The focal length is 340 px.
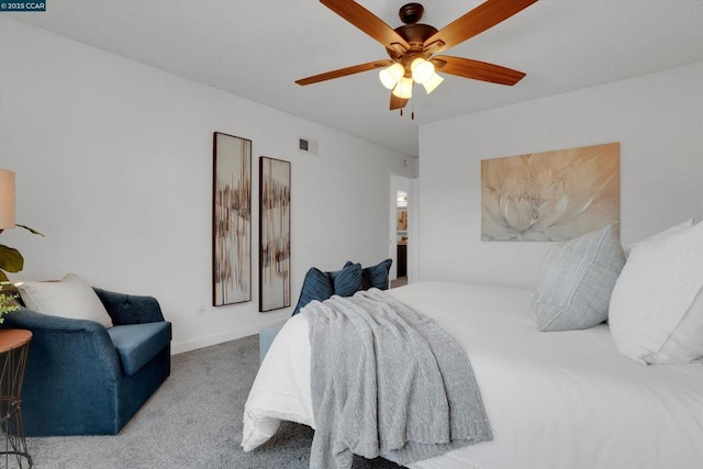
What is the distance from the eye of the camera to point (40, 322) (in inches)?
71.7

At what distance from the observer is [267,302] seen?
13.0 ft

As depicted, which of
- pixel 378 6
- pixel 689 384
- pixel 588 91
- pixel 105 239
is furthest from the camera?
pixel 588 91

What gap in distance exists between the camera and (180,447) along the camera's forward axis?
1757 millimetres

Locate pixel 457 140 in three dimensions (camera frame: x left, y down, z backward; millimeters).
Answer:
(-1335, -1190, -4305)

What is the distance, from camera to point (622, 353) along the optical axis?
1225 mm

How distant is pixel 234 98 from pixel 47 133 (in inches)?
65.7

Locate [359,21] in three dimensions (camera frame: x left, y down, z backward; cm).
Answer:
(-4, -106, -170)

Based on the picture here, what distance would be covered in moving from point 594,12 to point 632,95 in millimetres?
1480

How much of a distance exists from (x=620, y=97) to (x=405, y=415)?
147 inches

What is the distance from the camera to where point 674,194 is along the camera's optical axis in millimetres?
3080

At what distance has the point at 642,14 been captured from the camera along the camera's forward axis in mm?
2266

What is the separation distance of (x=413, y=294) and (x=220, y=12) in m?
2.29

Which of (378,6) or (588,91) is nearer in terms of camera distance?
(378,6)

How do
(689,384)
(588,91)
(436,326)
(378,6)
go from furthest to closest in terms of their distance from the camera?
(588,91)
(378,6)
(436,326)
(689,384)

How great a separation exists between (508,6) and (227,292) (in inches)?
129

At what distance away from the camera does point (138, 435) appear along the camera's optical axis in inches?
73.4

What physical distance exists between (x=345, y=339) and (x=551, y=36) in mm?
2658

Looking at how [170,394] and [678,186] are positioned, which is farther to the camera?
[678,186]

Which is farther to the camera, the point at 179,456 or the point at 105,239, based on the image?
the point at 105,239

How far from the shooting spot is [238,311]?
12.2 feet

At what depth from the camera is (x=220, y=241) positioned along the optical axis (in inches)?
137

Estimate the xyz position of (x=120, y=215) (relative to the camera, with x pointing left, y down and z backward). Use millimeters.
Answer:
(1924, -155, -2844)
